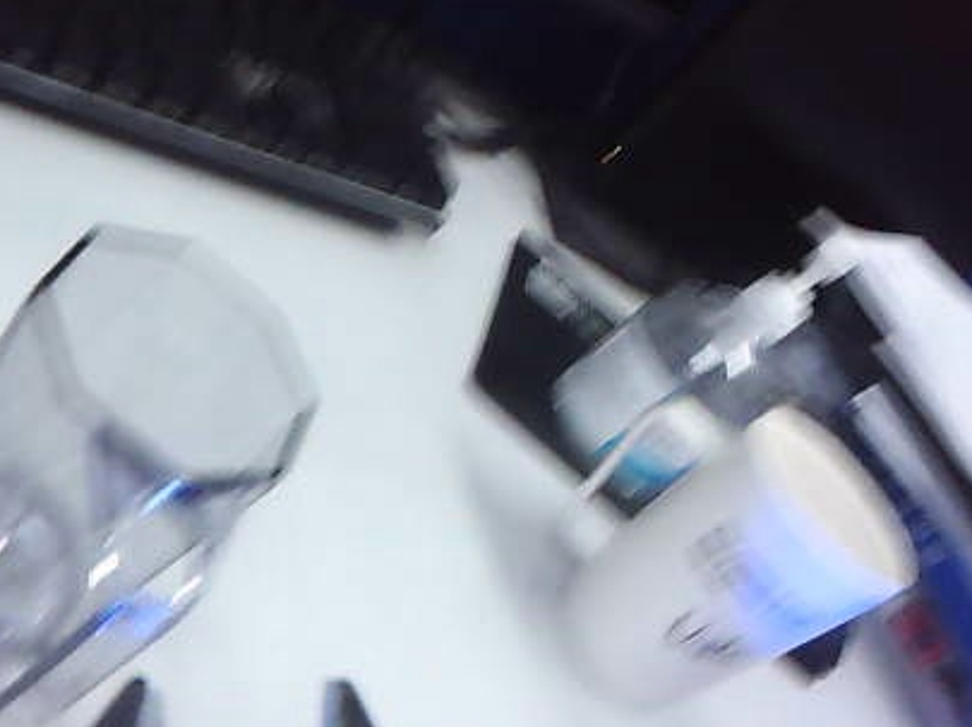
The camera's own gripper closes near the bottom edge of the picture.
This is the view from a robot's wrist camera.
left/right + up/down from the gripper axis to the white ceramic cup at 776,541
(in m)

0.170m right and 0.215m down

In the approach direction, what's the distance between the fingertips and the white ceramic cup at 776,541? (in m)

0.250m

